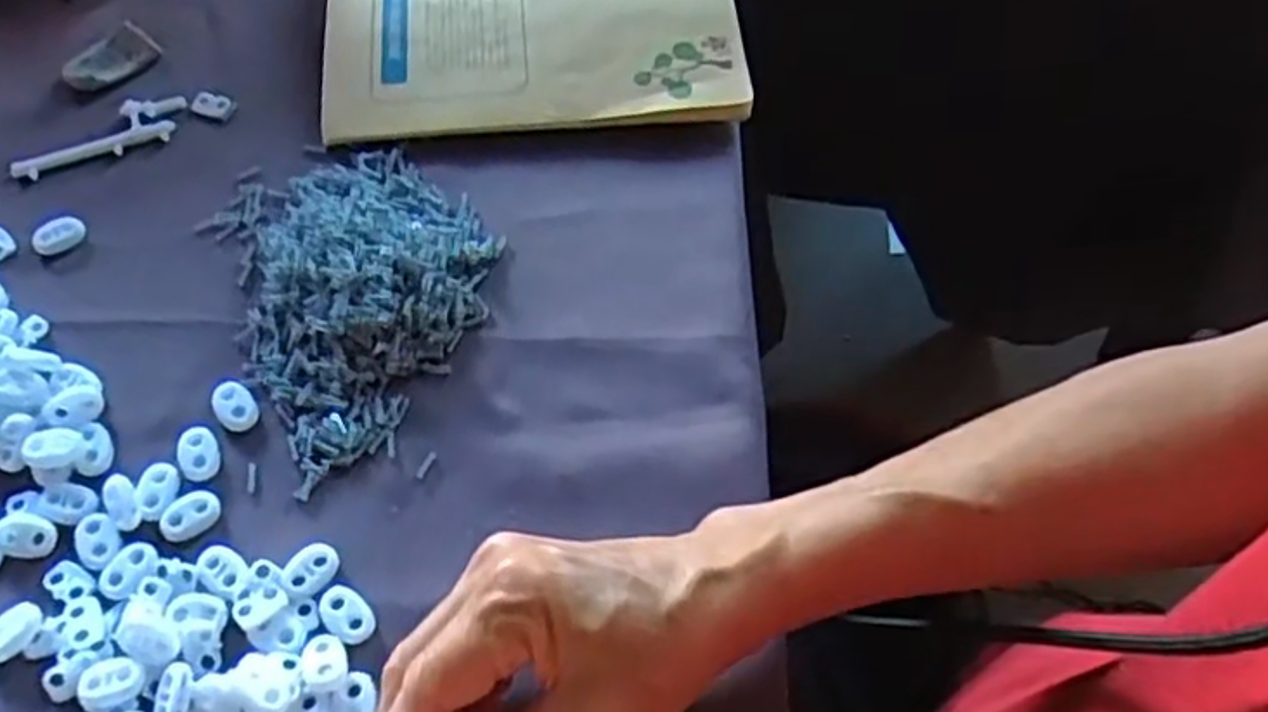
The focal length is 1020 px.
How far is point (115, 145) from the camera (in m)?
0.493
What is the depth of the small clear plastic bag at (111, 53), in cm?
52.2
